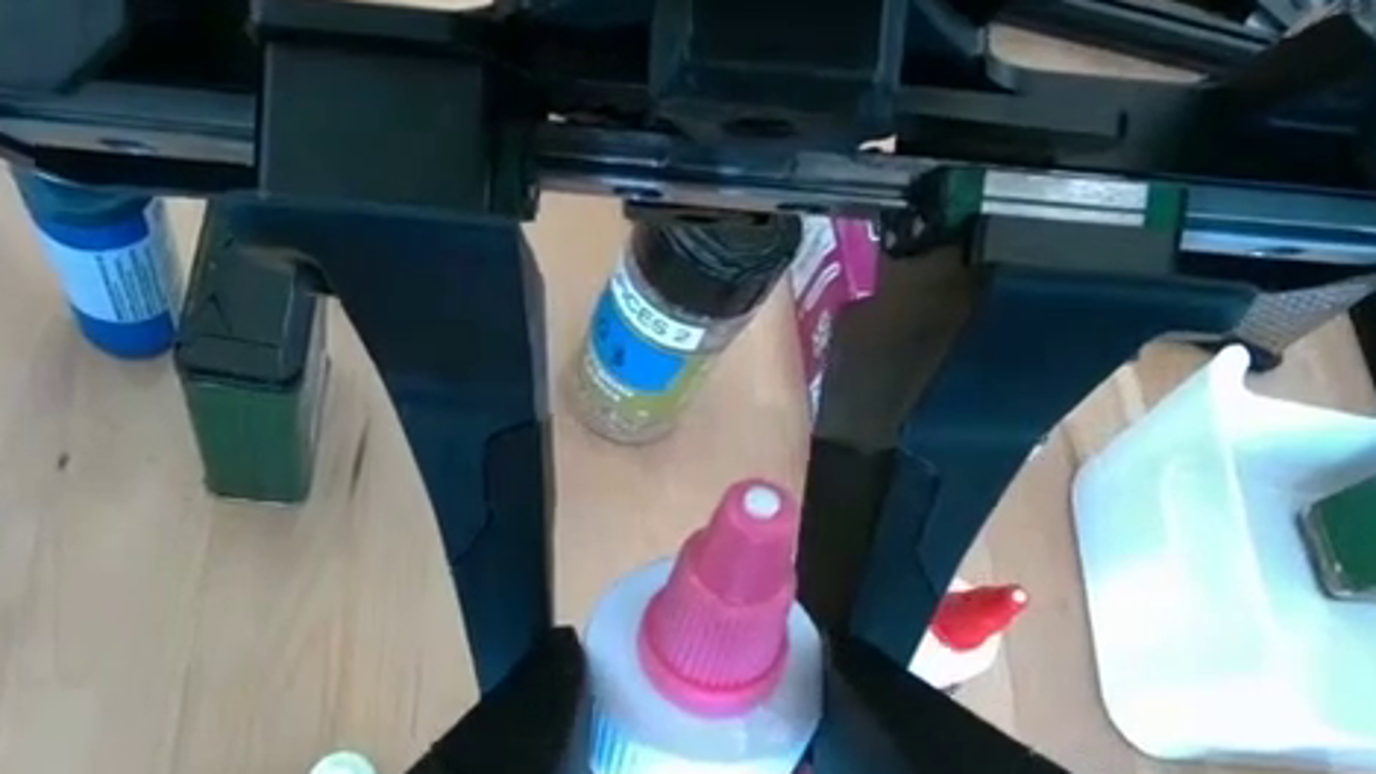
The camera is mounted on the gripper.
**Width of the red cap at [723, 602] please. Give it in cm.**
1.2

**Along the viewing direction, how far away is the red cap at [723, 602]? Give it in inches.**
3.5

